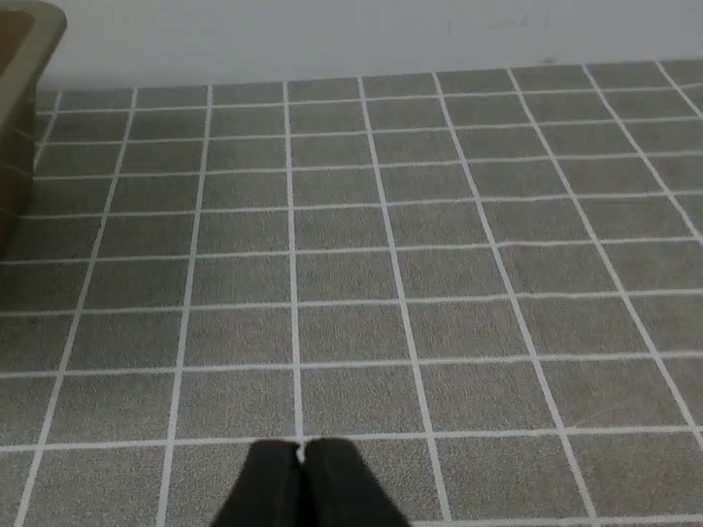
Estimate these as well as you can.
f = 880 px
camera depth of point (335, 322) (centimeters)	38
point (137, 397) camera distance (centimeters)	34
point (633, 23) range from camera (centimeters)	58
